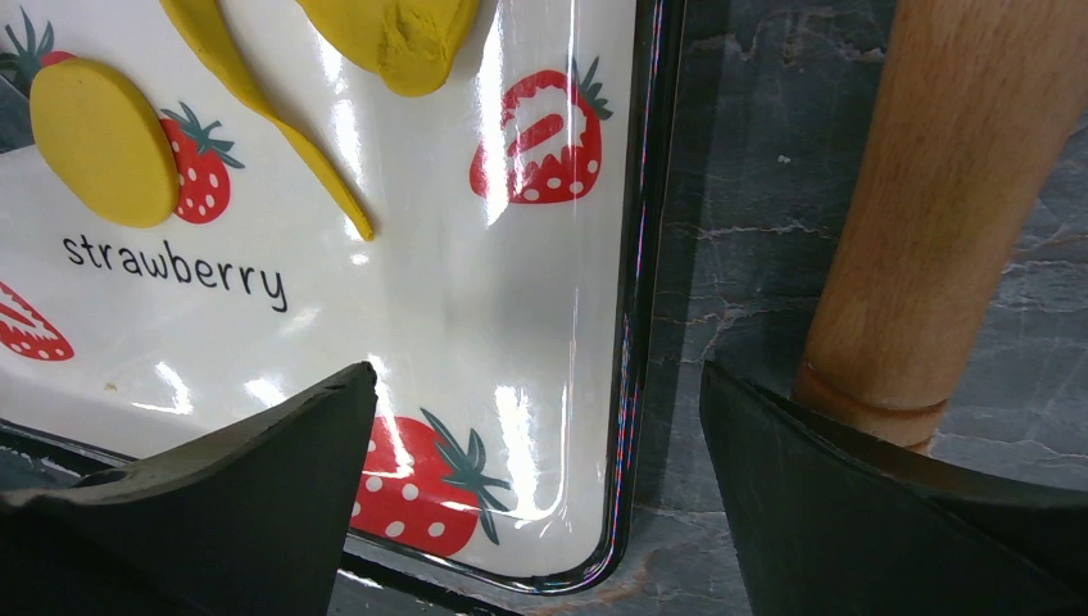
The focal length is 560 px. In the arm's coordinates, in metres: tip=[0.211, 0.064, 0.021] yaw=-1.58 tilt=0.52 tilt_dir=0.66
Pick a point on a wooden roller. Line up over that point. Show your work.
Wooden roller: pixel (984, 82)
Going straight down, the gripper lands at: (552, 349)
Error right in the picture ≈ 0.075 m
Error up in the picture ≈ 0.076 m
Picture right, in the arm's axes = (cos(yaw), sin(yaw)) = (cos(-1.58), sin(-1.58)) = (-0.009, -1.000)
Picture up, in the arm's axes = (-sin(yaw), cos(yaw)) = (1.000, -0.009)
Move = error right × picture right + error up × picture up = 0.075 × (-0.009, -1.000) + 0.076 × (1.000, -0.009) = (0.075, -0.076) m
Goal = tip + move = (0.211, 0.064) + (0.075, -0.076) = (0.286, -0.012) m
Length of the move = √(0.075² + (-0.076)²) = 0.107 m
Lined up before moving (within 0.02 m)? 0.107 ≥ 0.02, so no
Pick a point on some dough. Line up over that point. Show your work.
Dough: pixel (100, 135)
Going straight down, the gripper lands at: (552, 349)
Error right in the picture ≈ -0.150 m
Error up in the picture ≈ 0.054 m
Picture right, in the arm's axes = (cos(yaw), sin(yaw)) = (cos(-1.58), sin(-1.58)) = (-0.009, -1.000)
Picture up, in the arm's axes = (-sin(yaw), cos(yaw)) = (1.000, -0.009)
Move = error right × picture right + error up × picture up = -0.150 × (-0.009, -1.000) + 0.054 × (1.000, -0.009) = (0.055, 0.150) m
Goal = tip + move = (0.211, 0.064) + (0.055, 0.150) = (0.266, 0.214) m
Length of the move = √(0.055² + 0.150²) = 0.160 m
Lined up before moving (within 0.02 m)? 0.160 ≥ 0.02, so no
